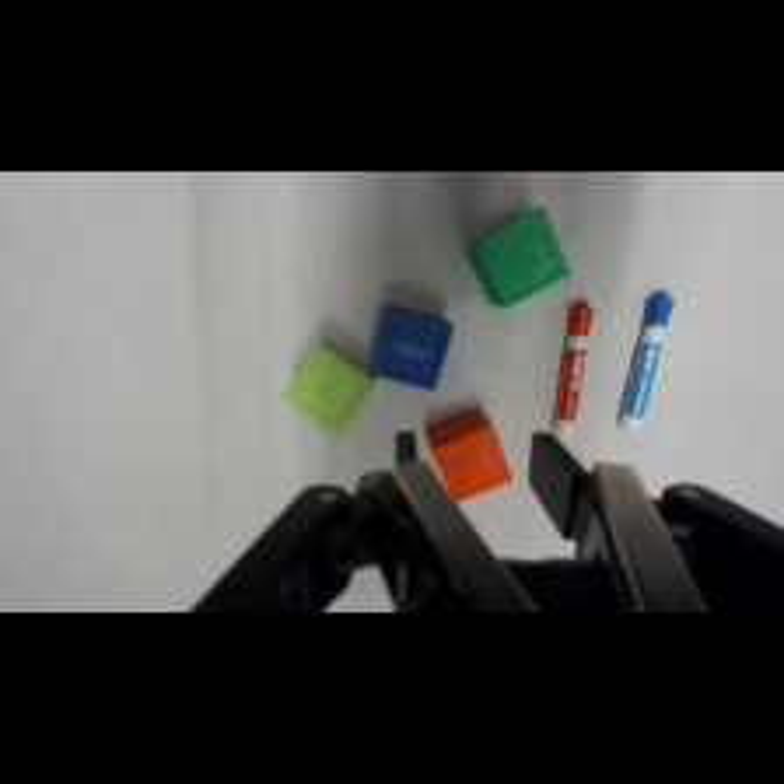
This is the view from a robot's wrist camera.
Would the centre of the photo get closer to the green cube at (526, 257) if the green cube at (526, 257) were nudged slightly rightward? -> No.
Which side of the red-and-white marker at (582, 320), left or right from the camera's view, can a gripper come in from sideways with no risk of bumping the blue cube at (411, 348)? -> Right.
